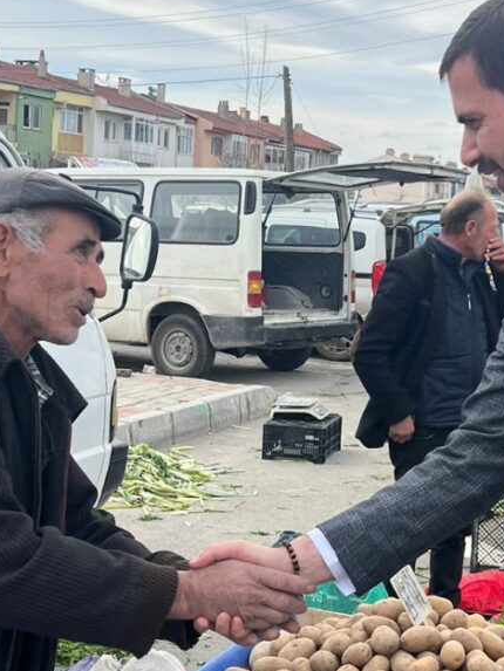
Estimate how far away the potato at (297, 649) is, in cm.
403.1
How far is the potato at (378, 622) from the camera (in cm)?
398.4
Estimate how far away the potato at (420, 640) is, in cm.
383.6
